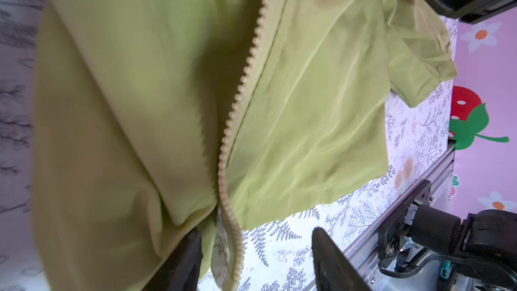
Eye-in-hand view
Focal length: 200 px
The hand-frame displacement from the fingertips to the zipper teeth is 1 mm to the right, 78 mm up and 17 mm forward.
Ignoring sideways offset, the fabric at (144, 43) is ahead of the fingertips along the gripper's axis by 23 mm.
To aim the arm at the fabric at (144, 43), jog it 44 mm to the left and 79 mm up.
